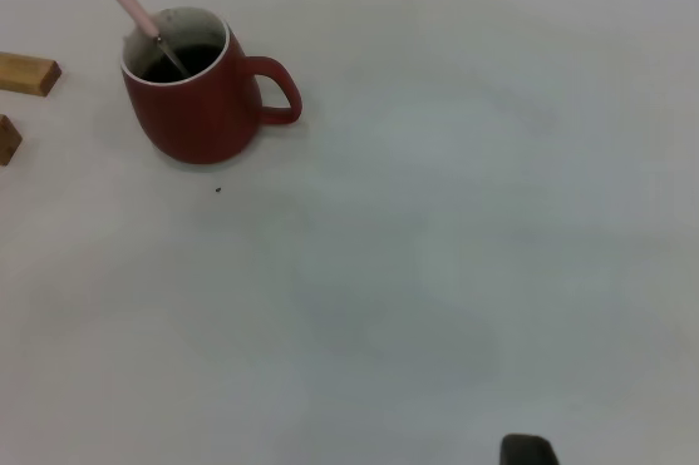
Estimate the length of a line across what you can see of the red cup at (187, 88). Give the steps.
Real size ≈ 9.3 cm
Opposite edges: (137, 117), (246, 56)
Apparent size = √((246 − 137)² + (117 − 56)²) = 125 px
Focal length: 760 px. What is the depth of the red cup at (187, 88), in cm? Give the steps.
Distance from the camera = focal length × real size ÷ apparent size = 760 × 9.3 ÷ 125 = 56.5 cm
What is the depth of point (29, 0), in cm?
71.1
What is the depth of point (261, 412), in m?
0.500
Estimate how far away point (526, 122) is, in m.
0.618
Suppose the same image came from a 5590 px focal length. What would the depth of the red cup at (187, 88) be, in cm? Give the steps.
Distance from the camera = focal length × real size ÷ apparent size = 5590 × 9.3 ÷ 125 = 415.9 cm
